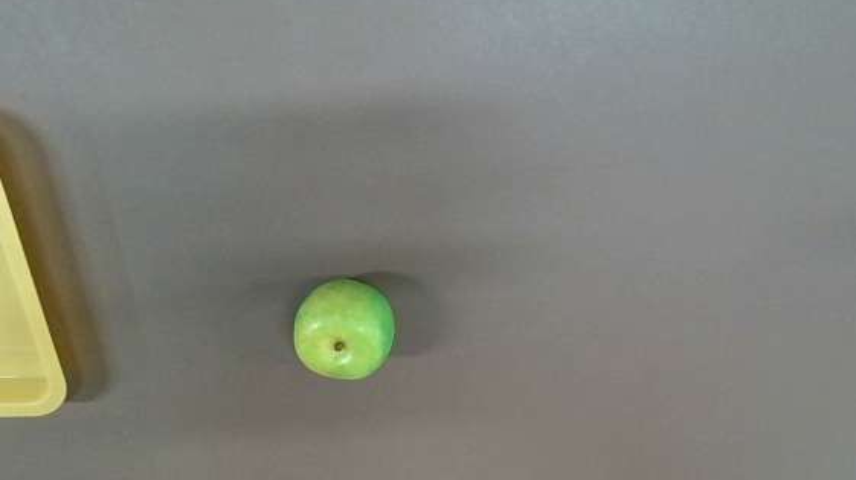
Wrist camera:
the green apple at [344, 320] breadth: 0.077m
